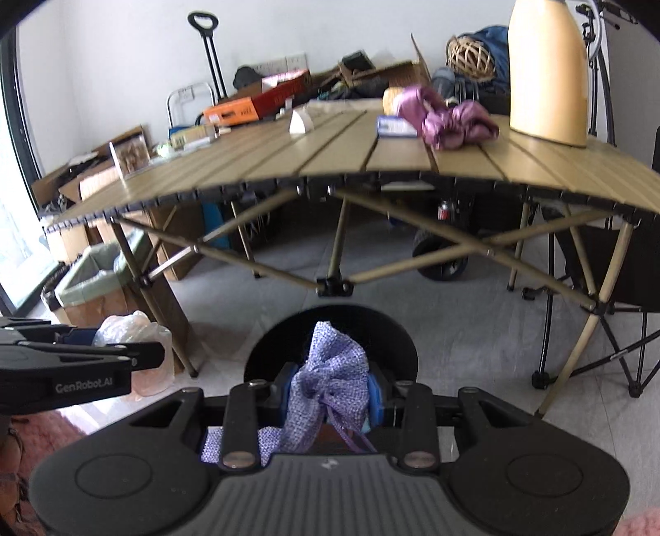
Prompt: From the camera, how far is the point at [148, 339]?
Response: Maybe 186 mm.

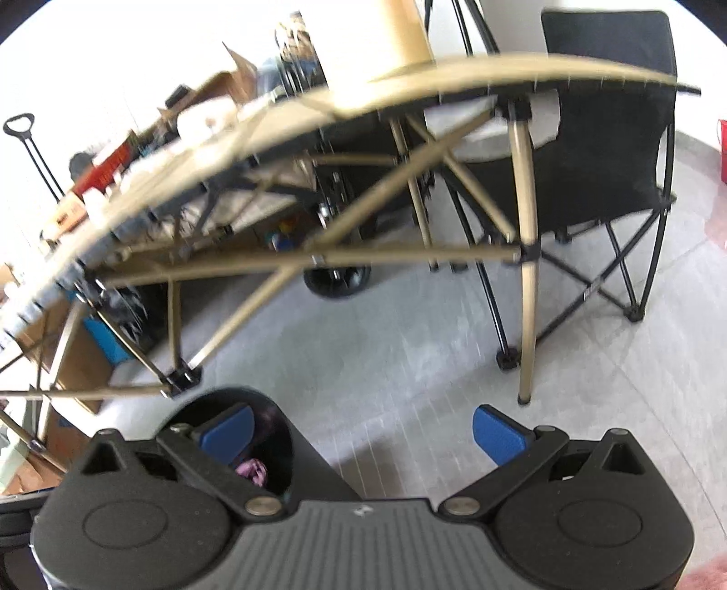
Prompt: From the camera, how far is the point at [504, 450]?
Response: Maybe 101 mm.

